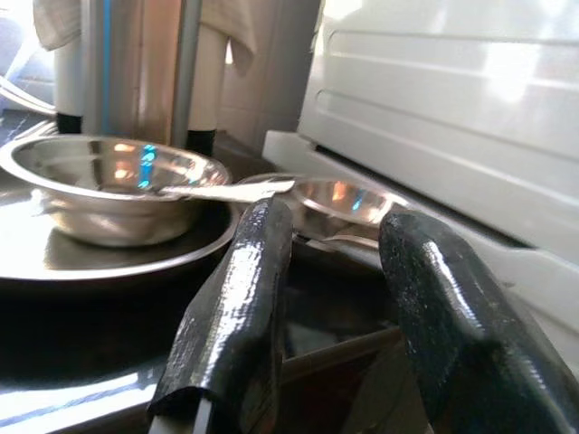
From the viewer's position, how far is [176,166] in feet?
1.01

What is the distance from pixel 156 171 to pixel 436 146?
297 mm

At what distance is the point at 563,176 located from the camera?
1.004 ft

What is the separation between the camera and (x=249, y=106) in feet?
2.47

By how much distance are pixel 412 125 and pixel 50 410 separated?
16.35 inches

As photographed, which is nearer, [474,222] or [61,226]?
[61,226]

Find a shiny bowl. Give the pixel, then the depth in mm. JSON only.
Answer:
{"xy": [108, 184], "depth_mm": 280}

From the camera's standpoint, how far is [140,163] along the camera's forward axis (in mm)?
300

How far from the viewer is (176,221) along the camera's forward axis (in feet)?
0.77

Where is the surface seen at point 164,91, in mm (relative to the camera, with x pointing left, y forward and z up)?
(134, 384, 129)

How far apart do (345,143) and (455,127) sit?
0.549 ft

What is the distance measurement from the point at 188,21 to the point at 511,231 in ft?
1.25

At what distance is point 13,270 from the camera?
0.15m

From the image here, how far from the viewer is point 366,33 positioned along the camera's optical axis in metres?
0.48

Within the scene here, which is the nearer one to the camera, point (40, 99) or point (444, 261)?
point (444, 261)

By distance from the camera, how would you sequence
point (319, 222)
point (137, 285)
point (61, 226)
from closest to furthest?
point (137, 285), point (61, 226), point (319, 222)

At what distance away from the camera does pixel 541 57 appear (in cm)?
32.2

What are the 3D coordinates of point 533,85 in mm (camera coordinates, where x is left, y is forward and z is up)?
(-224, 326, 116)
